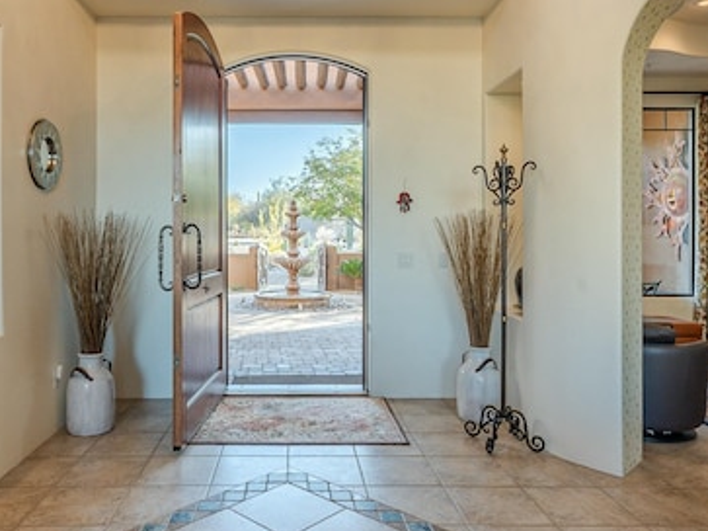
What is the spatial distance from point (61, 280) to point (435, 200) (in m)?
2.82

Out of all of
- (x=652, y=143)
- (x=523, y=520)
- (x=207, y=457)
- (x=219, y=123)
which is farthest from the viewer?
(x=652, y=143)

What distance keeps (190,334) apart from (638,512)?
2528 mm

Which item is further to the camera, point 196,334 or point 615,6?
point 196,334

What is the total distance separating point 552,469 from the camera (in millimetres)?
3290

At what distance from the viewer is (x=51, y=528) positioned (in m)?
2.43

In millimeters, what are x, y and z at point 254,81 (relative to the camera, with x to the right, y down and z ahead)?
(-1527, -2800, 8214)

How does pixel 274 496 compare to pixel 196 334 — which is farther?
pixel 196 334

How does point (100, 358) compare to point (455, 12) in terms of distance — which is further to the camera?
point (455, 12)

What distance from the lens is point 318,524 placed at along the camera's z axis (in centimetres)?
257

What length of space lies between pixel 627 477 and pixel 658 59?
404 centimetres

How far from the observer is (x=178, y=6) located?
400cm

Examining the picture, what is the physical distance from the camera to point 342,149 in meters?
13.1

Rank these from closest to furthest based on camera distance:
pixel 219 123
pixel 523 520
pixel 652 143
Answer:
pixel 523 520, pixel 219 123, pixel 652 143

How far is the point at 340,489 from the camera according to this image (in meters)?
2.92

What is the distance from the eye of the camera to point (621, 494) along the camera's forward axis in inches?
119

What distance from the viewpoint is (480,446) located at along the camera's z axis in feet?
11.7

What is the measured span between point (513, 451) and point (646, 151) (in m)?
4.13

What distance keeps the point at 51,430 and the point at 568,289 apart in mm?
3281

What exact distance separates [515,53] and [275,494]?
3.13m

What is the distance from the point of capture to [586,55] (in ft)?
10.5

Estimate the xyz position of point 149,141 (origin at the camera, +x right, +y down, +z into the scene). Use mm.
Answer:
(-1625, -981, 4235)

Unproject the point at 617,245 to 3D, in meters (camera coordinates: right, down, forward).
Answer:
(1.38, -0.12, 3.15)
